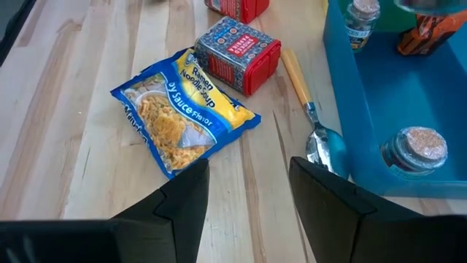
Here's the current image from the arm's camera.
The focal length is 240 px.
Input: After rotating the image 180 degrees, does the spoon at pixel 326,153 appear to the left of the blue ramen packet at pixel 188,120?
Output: yes
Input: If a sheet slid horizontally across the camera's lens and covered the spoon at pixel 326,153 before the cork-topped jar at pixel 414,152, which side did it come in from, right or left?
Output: left
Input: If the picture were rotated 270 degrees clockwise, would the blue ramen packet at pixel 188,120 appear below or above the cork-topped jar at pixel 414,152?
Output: below
